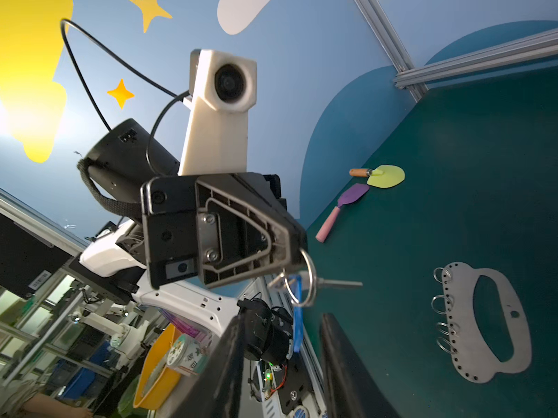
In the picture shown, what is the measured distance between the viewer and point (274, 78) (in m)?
0.650

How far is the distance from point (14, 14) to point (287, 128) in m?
0.668

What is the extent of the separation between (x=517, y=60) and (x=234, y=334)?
0.679m

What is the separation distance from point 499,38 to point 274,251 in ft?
2.324

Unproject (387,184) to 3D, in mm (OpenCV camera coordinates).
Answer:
(279, -62, 598)

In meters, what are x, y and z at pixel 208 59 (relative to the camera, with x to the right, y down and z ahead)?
(-0.040, -0.079, 0.127)

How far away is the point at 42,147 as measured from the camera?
576 millimetres

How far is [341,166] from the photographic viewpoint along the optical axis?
2.542ft

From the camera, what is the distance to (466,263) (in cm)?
36.9

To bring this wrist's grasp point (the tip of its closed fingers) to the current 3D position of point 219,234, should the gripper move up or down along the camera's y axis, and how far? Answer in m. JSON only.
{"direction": "up", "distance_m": 0.030}

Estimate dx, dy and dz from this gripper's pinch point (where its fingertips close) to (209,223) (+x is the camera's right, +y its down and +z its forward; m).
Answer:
(-0.040, -0.036, 0.042)

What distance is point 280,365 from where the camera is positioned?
498 millimetres

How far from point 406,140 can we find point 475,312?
0.462 metres

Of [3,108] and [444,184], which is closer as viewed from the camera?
[444,184]

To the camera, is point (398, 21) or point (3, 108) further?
point (398, 21)

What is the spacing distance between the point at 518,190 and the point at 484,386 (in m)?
0.277

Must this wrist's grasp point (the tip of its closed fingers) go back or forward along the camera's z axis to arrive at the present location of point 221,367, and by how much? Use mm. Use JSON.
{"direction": "back", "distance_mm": 28}

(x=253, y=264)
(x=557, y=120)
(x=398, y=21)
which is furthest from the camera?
(x=398, y=21)

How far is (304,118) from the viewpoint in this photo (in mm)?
703

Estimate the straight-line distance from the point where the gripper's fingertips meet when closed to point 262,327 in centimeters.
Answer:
38.9

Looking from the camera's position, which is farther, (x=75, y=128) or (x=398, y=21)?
(x=398, y=21)

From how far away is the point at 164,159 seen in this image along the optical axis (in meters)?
0.203

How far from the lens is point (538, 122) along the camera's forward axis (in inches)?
16.10

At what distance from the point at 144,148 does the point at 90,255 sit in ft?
0.899

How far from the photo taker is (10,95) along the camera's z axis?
530 mm

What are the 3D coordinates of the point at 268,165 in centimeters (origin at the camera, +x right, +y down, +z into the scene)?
(-3.3, -13.1, 72.1)

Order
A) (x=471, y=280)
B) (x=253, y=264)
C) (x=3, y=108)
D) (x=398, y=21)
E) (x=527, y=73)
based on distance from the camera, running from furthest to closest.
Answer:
(x=398, y=21) > (x=3, y=108) > (x=527, y=73) > (x=471, y=280) > (x=253, y=264)
